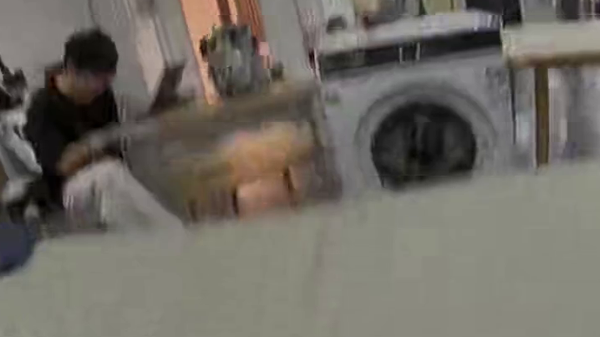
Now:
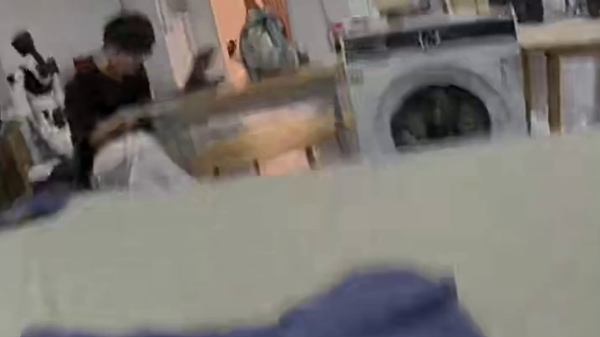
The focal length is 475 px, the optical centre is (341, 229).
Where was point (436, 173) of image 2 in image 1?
[426, 217]
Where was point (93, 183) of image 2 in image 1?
[64, 212]
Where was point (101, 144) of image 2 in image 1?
[69, 173]
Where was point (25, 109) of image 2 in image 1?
out of view
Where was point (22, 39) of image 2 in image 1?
out of view
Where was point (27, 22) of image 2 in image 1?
out of view
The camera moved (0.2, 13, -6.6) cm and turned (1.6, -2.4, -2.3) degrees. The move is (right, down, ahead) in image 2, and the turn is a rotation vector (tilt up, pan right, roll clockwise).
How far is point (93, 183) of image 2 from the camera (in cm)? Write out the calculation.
In image 1: (64, 212)
Lens distortion: too large to triangulate
Depth ~ 193.8 cm
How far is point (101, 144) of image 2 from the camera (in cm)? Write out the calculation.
In image 1: (69, 173)
Lens distortion: too large to triangulate
Depth ~ 187.7 cm
